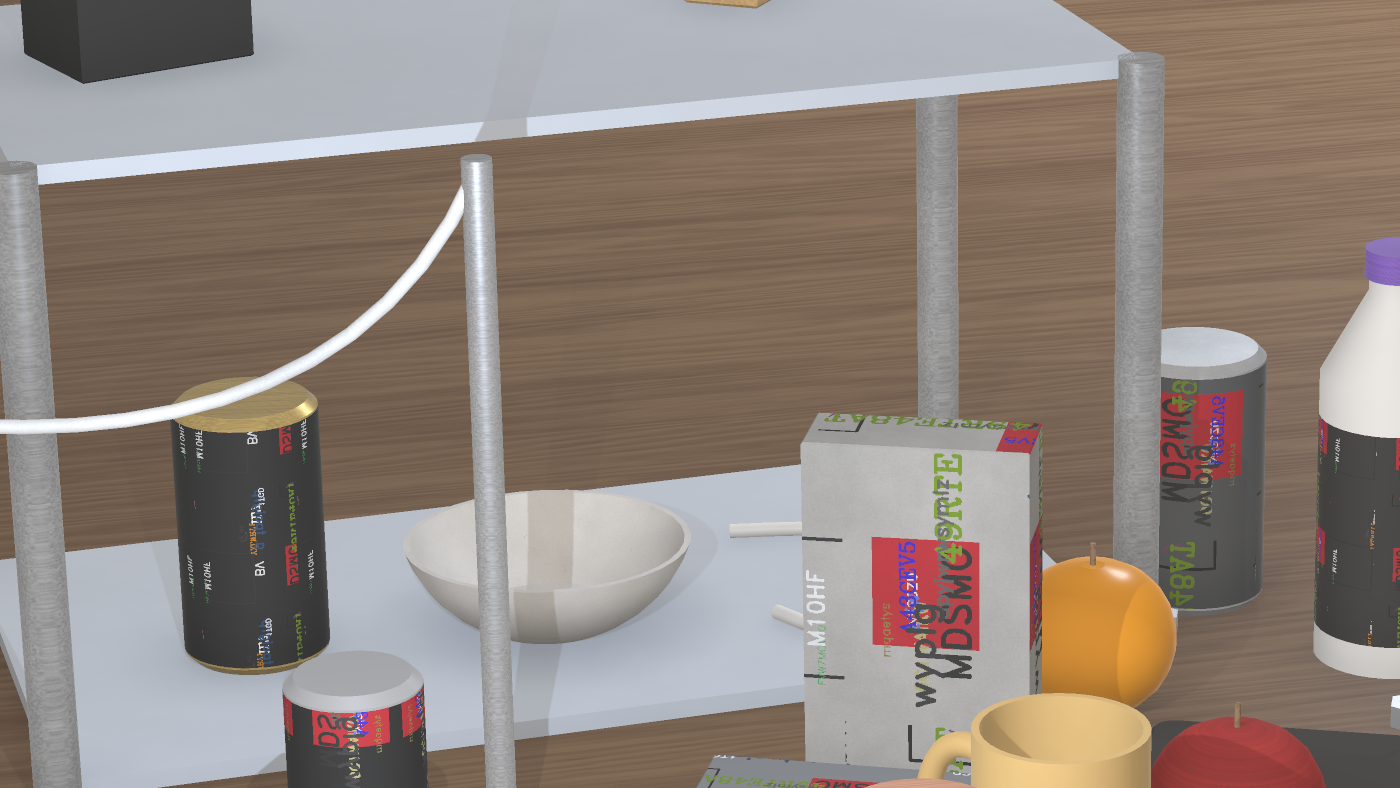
- Can the hand, opened 0.03 metres, get around the can at (1211, 469)?
- No.
- How far are the can at (1211, 469) and the bowl at (555, 561) from each other? Round it. Tell me briefly.
- About 0.3 metres.
